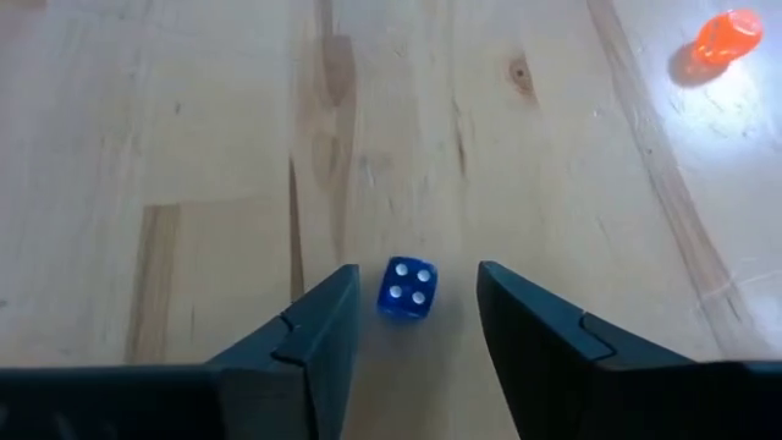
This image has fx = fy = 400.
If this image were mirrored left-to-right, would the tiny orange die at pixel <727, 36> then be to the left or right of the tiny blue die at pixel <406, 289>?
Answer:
left
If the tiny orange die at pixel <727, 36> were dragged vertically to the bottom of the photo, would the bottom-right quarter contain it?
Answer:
yes
